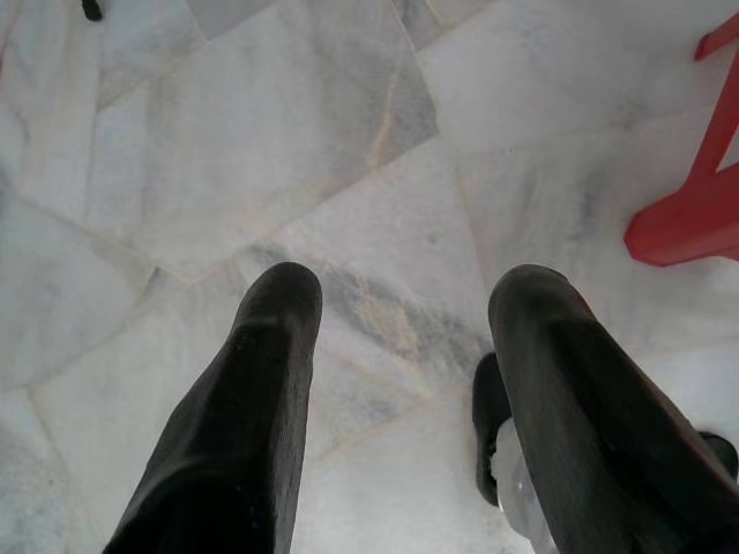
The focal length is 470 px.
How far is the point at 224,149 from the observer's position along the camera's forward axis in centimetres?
72.6

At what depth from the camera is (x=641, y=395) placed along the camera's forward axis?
6.3cm

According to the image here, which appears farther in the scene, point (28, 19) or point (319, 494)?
point (28, 19)

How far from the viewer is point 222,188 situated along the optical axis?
71.9 centimetres

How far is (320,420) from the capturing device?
25.91 inches

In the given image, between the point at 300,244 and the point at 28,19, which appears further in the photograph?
the point at 28,19

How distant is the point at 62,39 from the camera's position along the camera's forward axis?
802mm

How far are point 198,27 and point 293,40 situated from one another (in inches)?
6.59

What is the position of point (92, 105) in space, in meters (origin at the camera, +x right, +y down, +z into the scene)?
(-0.463, -0.282, 0.775)

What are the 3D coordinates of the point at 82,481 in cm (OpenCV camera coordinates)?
(-43.7, 31.5, 70.5)

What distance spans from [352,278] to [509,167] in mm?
273

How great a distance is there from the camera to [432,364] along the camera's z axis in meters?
0.65

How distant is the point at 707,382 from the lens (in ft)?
1.96

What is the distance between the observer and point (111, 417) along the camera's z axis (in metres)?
0.71

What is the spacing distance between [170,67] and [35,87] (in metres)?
0.26

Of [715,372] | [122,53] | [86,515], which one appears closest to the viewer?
[715,372]

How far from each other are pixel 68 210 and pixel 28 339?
216mm

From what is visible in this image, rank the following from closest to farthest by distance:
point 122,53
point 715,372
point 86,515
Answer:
point 715,372
point 86,515
point 122,53

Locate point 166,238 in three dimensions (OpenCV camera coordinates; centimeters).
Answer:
(-31.6, -5.7, 72.3)

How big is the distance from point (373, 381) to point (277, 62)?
1.670 feet

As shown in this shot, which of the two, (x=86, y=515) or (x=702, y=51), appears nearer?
(x=702, y=51)

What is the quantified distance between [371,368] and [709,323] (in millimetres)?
452

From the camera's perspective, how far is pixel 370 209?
68.2 cm
